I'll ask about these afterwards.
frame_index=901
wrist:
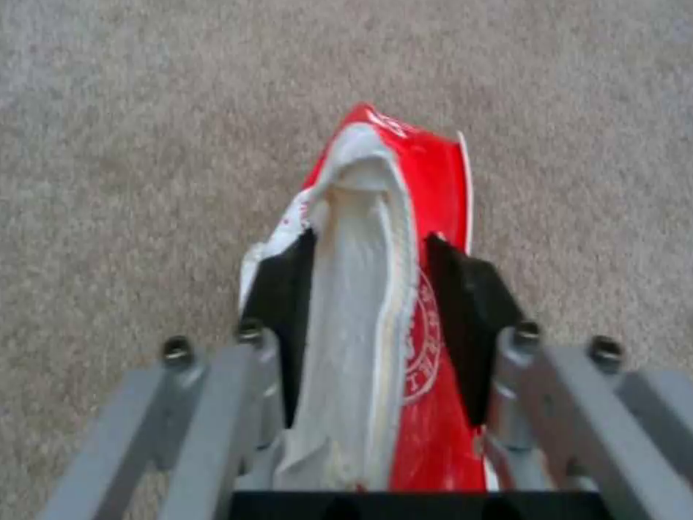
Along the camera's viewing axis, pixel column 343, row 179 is 12.4cm out.
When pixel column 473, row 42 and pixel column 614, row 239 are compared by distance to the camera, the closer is pixel column 614, row 239.
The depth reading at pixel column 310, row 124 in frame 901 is 19.2cm.
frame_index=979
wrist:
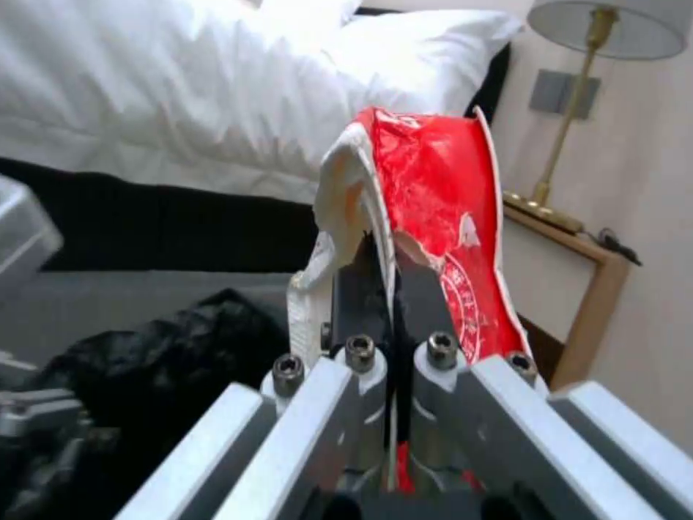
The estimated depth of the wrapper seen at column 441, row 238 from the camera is 14.5cm.
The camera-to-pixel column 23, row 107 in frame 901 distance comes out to 16.7cm.
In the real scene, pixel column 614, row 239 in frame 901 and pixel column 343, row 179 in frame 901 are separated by 17.0cm, point to point.
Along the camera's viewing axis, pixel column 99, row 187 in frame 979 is 52.2cm out.
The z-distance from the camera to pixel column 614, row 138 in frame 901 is 23.0cm.
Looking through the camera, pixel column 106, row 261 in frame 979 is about 56.0cm away.
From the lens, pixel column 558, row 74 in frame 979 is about 108.8cm away.
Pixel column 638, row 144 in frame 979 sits 95.5cm from the camera.
